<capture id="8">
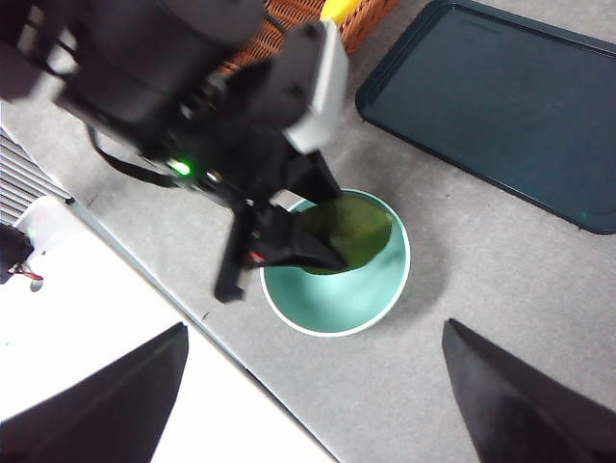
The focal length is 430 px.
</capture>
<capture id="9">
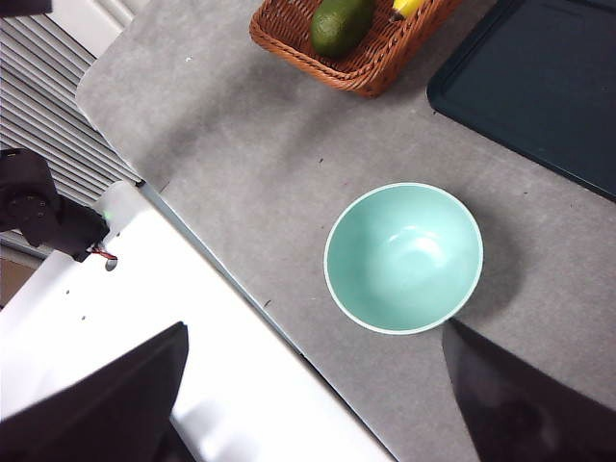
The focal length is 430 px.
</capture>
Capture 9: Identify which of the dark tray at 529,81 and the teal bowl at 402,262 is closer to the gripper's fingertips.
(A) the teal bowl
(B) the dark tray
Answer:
(A) the teal bowl
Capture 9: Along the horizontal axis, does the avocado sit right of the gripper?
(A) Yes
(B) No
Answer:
(A) Yes
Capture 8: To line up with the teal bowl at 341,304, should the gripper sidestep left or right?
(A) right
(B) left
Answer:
(A) right
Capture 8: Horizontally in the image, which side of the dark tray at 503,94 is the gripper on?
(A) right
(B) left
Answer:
(B) left
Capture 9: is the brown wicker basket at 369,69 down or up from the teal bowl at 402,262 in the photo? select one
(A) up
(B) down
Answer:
(A) up
